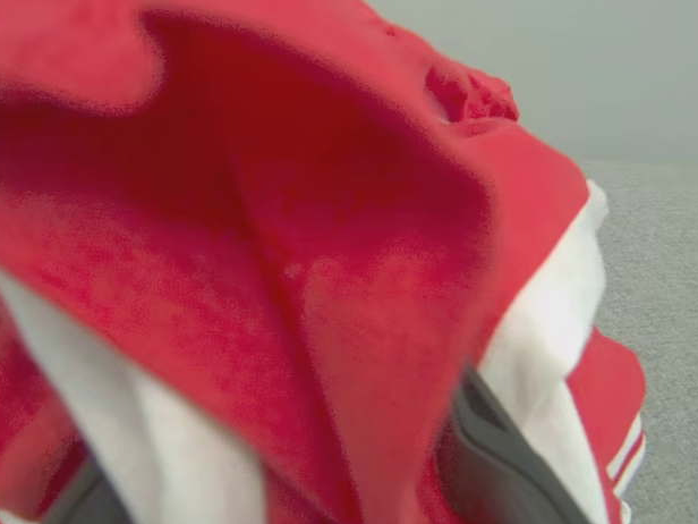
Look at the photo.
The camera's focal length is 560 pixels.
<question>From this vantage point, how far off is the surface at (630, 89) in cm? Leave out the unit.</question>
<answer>73.0</answer>
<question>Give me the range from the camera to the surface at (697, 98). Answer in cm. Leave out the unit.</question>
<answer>78.2</answer>
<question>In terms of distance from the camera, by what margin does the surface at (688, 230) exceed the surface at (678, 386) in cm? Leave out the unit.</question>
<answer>10.0</answer>
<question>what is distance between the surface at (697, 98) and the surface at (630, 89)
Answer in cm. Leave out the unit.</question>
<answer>12.3</answer>
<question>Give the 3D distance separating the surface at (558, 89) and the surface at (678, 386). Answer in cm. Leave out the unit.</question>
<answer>53.8</answer>
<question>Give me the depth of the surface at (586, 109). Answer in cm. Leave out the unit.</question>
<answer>72.7</answer>
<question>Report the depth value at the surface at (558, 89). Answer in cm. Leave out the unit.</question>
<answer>68.7</answer>
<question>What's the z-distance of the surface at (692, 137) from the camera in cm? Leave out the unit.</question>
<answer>83.6</answer>
